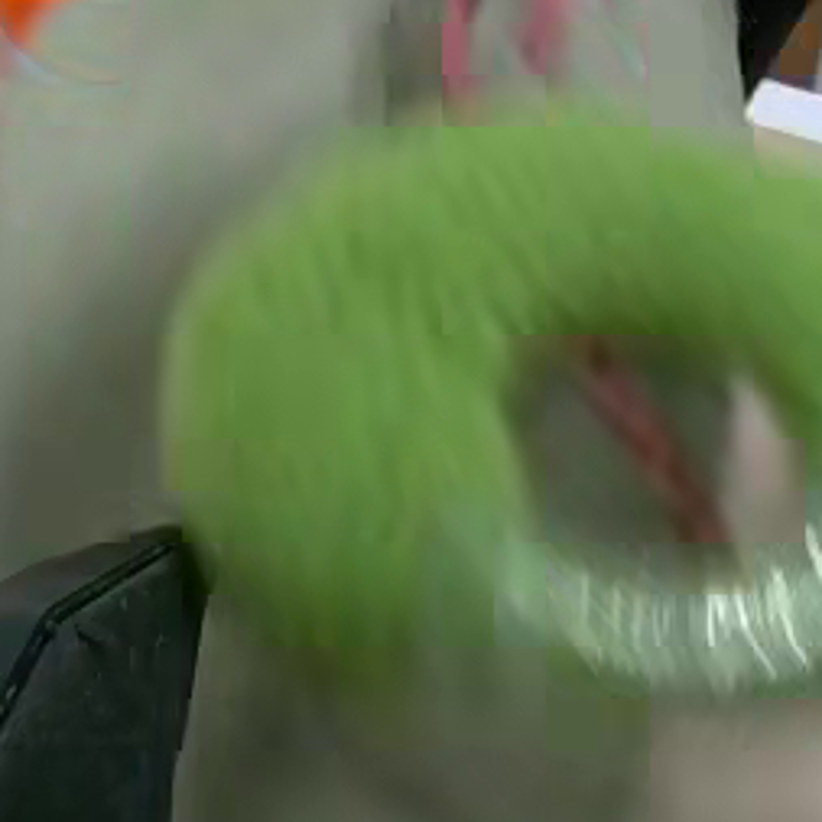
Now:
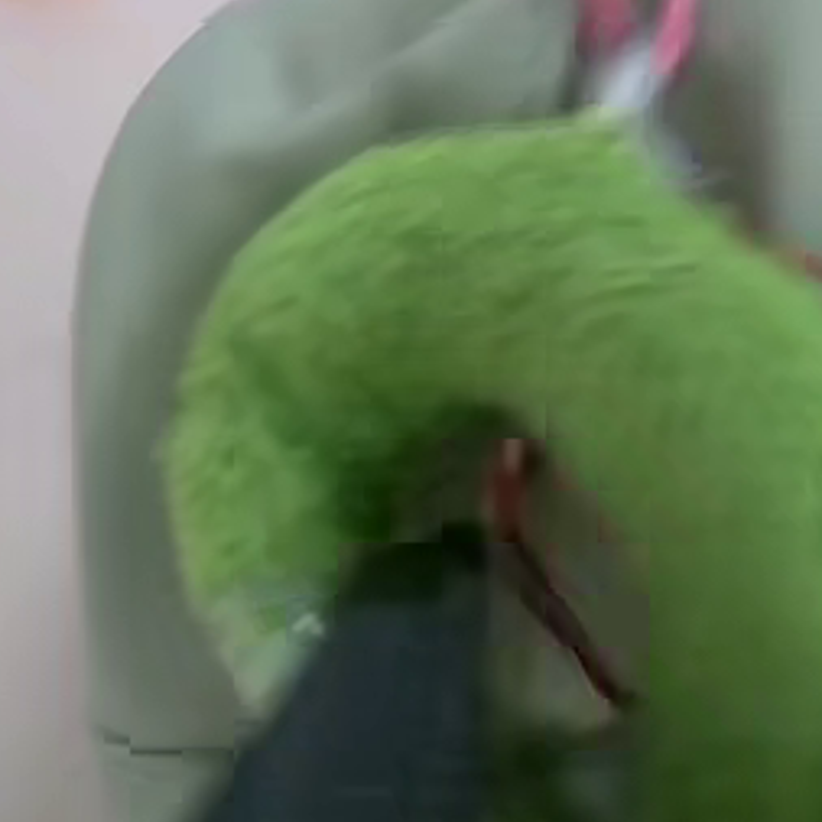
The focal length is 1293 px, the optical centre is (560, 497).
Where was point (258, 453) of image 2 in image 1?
moved
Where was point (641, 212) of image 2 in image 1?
moved
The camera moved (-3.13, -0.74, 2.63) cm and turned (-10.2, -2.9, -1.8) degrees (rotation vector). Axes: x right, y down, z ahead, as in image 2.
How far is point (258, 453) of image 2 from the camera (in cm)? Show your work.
Match in image 1: it moved, so can't triangulate
Depth by eye ≈ 9.8 cm
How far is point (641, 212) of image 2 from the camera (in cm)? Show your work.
Match in image 1: it moved, so can't triangulate
Depth by eye ≈ 8.7 cm
